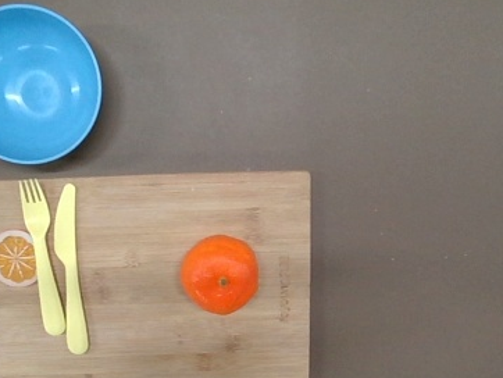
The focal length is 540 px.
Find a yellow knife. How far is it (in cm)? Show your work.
Position in the image: (66, 217)
Edge pixels: (62, 188), (76, 353)
Size in the image = √((76 - 62)² + (353 - 188)²) = 166 px
Real size ≈ 16.9 cm
Depth = focal length × real size / size in the image = 540 × 16.9 / 166 = 55.0 cm
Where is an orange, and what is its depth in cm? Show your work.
Position in the image: (220, 270)
Edge pixels: (194, 246), (248, 300)
Size in the image = √((248 - 194)² + (300 - 246)²) = 76 px
Real size ≈ 7.0 cm
Depth = focal length × real size / size in the image = 540 × 7.0 / 76 = 49.7 cm
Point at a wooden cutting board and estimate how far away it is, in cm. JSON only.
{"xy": [157, 349], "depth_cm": 56.2}
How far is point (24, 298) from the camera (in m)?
0.55
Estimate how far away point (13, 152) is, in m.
0.49
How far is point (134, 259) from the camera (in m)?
0.54
